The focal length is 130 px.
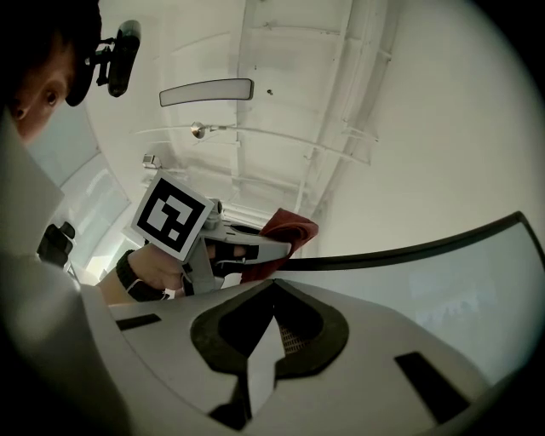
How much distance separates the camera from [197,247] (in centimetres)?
11.2

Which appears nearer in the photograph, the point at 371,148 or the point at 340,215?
the point at 371,148

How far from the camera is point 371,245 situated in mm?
843

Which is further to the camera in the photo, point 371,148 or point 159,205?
point 371,148

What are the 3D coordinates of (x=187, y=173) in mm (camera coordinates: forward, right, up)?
(2202, -1714, 847)

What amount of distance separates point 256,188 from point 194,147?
1.537 meters

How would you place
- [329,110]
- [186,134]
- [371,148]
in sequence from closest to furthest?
[371,148] → [329,110] → [186,134]

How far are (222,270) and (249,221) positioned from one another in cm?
186.7

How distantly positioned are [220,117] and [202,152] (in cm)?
86.1

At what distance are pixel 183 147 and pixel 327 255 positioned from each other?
331.6 centimetres

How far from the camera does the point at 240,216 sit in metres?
1.973

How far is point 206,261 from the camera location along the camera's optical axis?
0.118 metres

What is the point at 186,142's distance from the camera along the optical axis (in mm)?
2089

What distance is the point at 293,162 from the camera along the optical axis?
1.985 meters

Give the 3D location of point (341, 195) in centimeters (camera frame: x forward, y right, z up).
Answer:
(171.7, 95.7, 29.6)

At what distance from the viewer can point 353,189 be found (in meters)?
1.360

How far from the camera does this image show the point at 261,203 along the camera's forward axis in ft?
8.188

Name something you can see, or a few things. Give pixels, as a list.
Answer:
- long ceiling lamp [208, 91]
